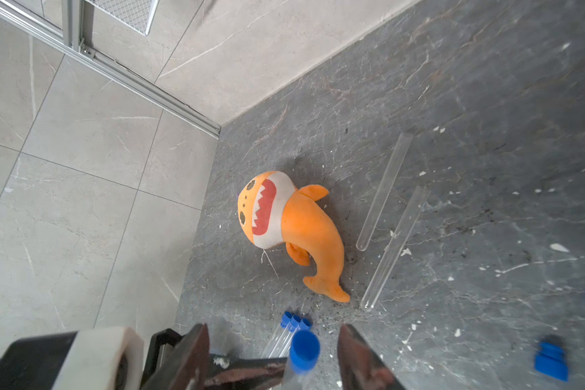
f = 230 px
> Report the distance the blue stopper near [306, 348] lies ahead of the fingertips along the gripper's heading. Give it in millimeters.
14
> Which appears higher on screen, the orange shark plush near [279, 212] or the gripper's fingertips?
the orange shark plush near [279, 212]
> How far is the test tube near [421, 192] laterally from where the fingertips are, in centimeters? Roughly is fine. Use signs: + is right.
+17
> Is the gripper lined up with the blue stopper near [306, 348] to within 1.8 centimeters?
no
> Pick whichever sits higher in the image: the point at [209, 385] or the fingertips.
the fingertips
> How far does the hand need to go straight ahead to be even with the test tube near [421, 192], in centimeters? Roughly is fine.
18
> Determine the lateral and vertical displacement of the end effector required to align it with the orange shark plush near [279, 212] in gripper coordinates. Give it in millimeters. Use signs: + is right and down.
[+3, +70]
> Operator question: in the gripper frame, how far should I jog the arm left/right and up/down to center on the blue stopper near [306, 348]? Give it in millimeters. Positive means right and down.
[+16, +30]
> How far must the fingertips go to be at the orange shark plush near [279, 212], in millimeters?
237
